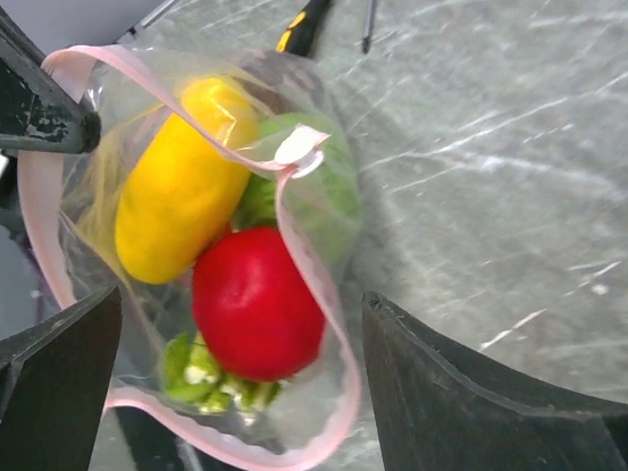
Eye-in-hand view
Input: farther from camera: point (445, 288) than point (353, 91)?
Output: no
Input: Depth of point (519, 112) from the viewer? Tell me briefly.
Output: About 417 mm from the camera.
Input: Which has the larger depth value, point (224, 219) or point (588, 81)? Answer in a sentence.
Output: Point (588, 81) lies farther out.
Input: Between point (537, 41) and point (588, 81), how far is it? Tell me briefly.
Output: Roughly 55 mm.
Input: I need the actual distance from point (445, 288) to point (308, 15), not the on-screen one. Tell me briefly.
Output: Just about 293 mm.
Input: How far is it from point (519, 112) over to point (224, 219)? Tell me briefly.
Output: About 279 mm apart.
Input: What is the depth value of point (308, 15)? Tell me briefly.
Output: Roughly 485 mm from the viewpoint.
